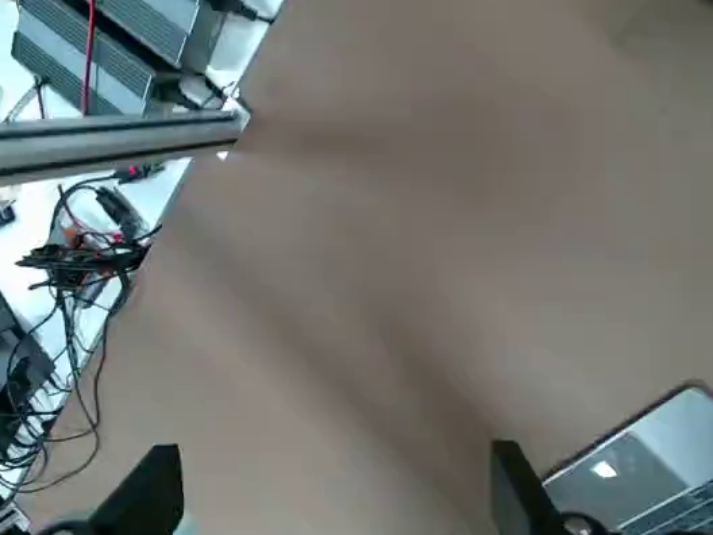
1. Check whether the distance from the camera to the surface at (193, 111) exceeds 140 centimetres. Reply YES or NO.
NO
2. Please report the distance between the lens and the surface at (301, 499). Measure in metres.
0.830
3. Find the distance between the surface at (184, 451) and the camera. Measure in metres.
0.925
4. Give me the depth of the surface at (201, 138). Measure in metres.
0.607
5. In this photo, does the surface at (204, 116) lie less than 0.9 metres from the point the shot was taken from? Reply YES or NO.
YES
